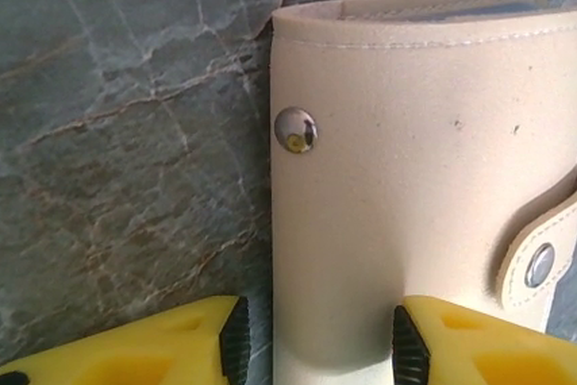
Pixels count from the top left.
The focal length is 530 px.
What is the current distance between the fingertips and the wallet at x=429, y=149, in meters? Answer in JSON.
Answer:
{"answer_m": 0.04}
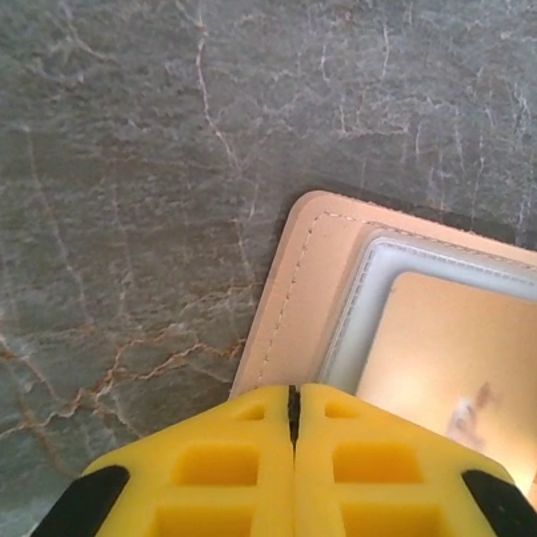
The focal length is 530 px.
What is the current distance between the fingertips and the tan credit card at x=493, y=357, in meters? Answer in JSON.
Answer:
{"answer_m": 0.04}
